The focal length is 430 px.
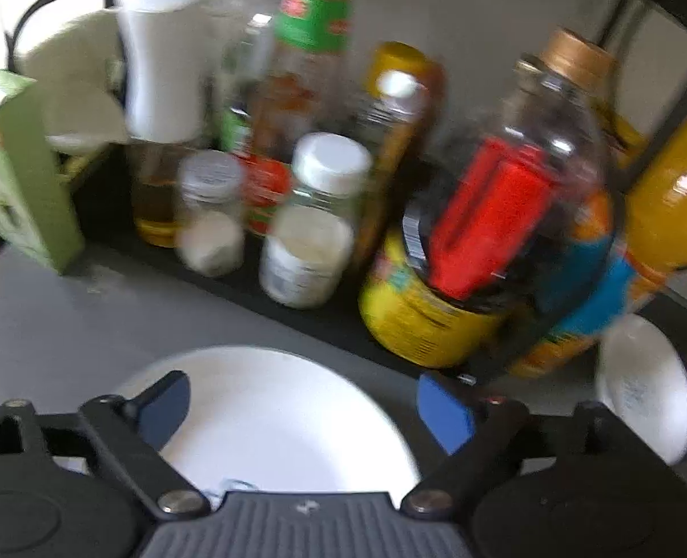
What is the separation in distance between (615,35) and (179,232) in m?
0.39

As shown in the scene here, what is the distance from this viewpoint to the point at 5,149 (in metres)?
0.18

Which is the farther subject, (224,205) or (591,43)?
(224,205)

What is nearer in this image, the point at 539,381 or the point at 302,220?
the point at 302,220

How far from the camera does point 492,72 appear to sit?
0.32m

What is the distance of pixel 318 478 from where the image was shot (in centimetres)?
24.9

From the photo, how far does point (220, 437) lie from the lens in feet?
0.82

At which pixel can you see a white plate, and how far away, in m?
[286, 426], 0.261 m

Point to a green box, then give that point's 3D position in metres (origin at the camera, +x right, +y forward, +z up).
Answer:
[13, 169], at (-0.201, 0.196, 0.068)

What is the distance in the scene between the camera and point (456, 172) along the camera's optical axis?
22.1cm

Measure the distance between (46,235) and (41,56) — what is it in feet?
0.47

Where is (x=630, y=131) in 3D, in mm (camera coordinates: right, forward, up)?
(217, 249, 108)

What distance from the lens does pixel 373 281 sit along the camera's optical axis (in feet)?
0.98

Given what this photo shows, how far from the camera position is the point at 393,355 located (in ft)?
0.98

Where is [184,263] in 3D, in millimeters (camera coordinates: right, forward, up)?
(-121, 307, 12)

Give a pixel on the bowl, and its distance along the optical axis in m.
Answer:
[646, 391], 0.369 m

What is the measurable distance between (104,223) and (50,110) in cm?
10.8

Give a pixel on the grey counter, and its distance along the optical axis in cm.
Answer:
[41, 322], 26.2 cm

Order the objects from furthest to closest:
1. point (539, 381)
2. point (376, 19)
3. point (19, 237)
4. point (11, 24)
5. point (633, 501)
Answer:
point (11, 24), point (539, 381), point (376, 19), point (19, 237), point (633, 501)

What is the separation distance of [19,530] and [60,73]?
0.35 metres

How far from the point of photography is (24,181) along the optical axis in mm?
210
